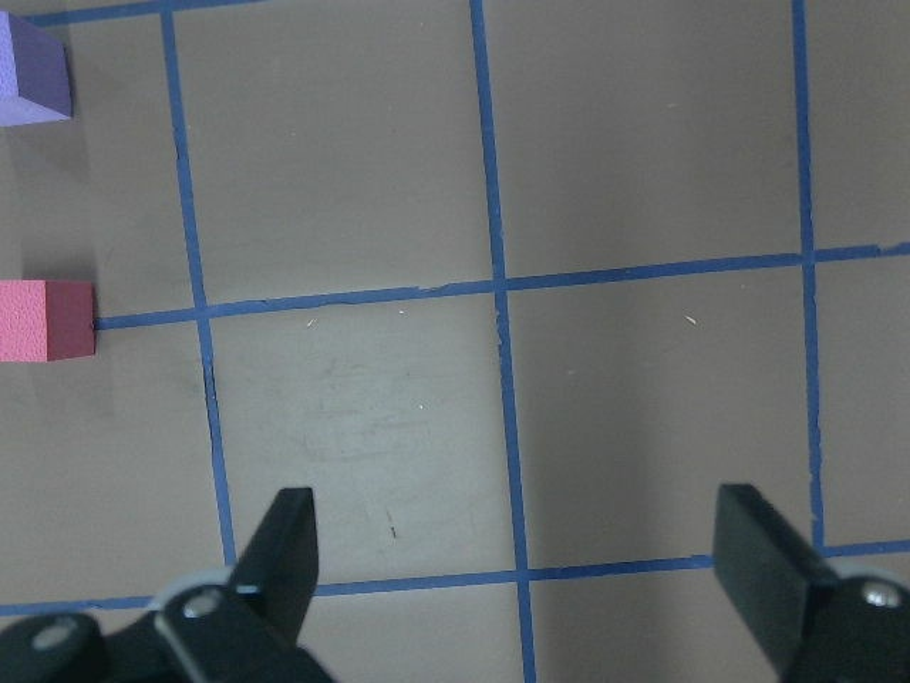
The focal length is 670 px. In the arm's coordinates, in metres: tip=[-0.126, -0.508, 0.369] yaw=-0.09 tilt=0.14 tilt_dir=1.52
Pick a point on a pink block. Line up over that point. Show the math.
Pink block: at (44, 322)
Where the gripper would land: (495, 357)
Gap right in the image ≈ -0.322 m
Gap up in the image ≈ 0.034 m
Image right, in the arm's axes = (cos(yaw), sin(yaw)) = (cos(-0.09), sin(-0.09)) = (0.996, -0.090)
Image up, in the arm's axes = (-sin(yaw), cos(yaw)) = (0.090, 0.996)
Move = gap right × image right + gap up × image up = -0.322 × (0.996, -0.090) + 0.034 × (0.090, 0.996) = (-0.318, 0.063) m
New position = tip + move = (-0.126, -0.508) + (-0.318, 0.063) = (-0.444, -0.445) m
Length of the move = √((-0.318)² + 0.063²) = 0.324 m
Lined up before moving (within 0.02 m)? 0.324 ≥ 0.02, so no
